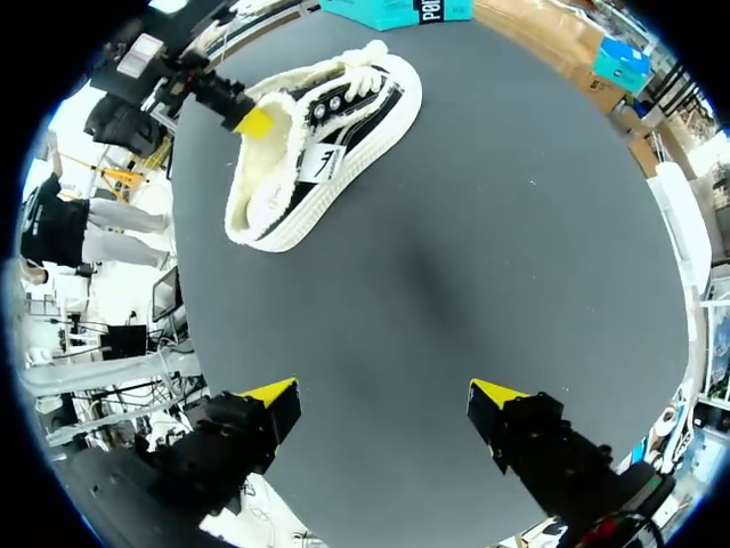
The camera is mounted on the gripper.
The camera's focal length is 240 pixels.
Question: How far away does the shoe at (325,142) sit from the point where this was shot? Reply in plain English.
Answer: The distance between the lens and the shoe at (325,142) is 16.0 cm.

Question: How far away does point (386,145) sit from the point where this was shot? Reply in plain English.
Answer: The distance between the lens and point (386,145) is 20.2 cm.

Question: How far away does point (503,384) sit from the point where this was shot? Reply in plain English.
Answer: The distance between the lens and point (503,384) is 18.3 cm.

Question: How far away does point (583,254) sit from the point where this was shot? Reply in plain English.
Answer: The distance between the lens and point (583,254) is 17.8 cm.

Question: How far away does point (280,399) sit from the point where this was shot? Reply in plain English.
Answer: The distance between the lens and point (280,399) is 8.6 cm.

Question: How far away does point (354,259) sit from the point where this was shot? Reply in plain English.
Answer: The distance between the lens and point (354,259) is 20.8 cm.

